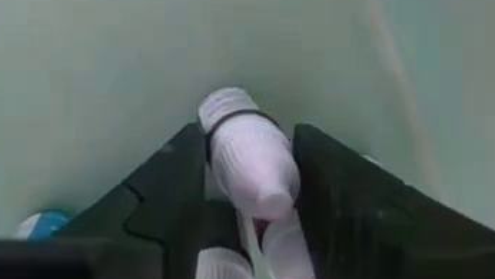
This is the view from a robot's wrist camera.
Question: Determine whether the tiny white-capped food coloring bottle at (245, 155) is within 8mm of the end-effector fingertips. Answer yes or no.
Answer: No.

